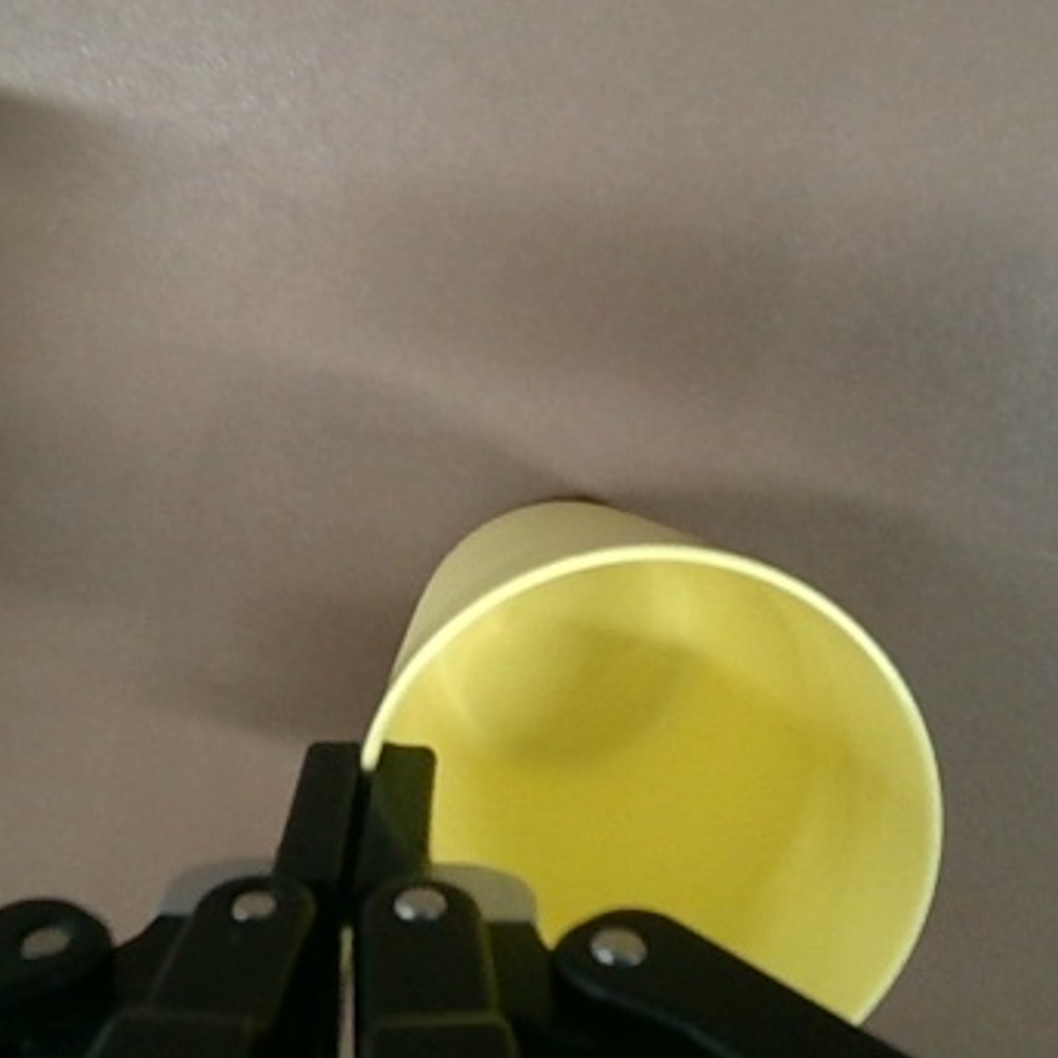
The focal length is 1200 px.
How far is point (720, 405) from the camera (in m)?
0.228
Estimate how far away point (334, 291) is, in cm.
22.9
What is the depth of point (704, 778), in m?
0.211
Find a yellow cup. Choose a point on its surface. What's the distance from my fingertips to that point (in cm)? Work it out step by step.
Where the fingertips would meet: at (366, 860), depth ≈ 16.4 cm
Yellow cup: at (667, 732), depth ≈ 22.5 cm
Forward = object depth − fingertip depth = 22.5 − 16.4 = 6.1 cm
Right of the fingertips ≈ 5.3 cm
Down from the fingertips ≈ -0.1 cm
Distance = √(forward² + right² + down²) = √(6.1² + 5.3² + (-0.1)²) = 8.1 cm
